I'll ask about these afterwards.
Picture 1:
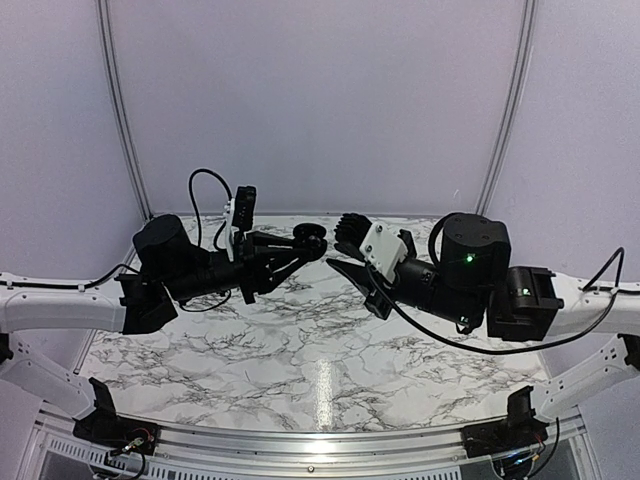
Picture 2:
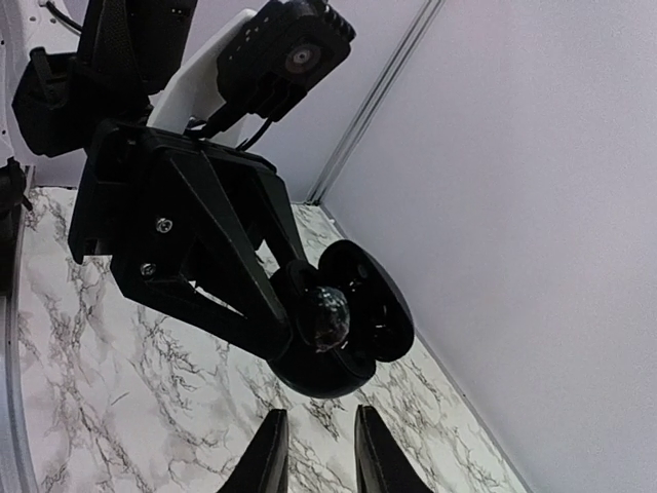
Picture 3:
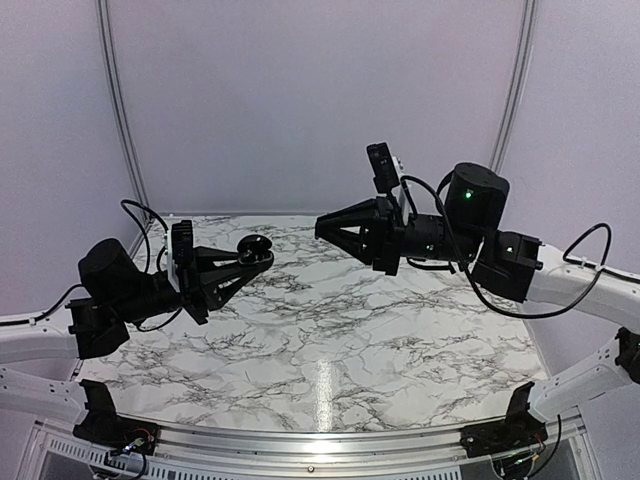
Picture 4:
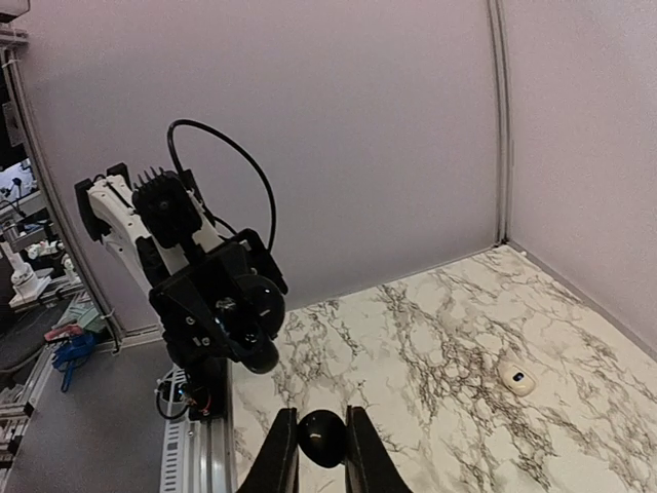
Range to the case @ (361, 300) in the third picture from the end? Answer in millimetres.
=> 126 mm
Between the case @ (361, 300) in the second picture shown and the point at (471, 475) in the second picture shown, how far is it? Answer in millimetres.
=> 580 mm
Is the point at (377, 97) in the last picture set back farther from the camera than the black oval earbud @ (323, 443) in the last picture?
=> yes
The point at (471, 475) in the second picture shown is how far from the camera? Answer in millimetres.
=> 486 mm
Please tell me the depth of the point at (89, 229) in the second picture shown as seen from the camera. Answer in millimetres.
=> 125 mm
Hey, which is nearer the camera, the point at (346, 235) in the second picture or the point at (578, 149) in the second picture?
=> the point at (578, 149) in the second picture
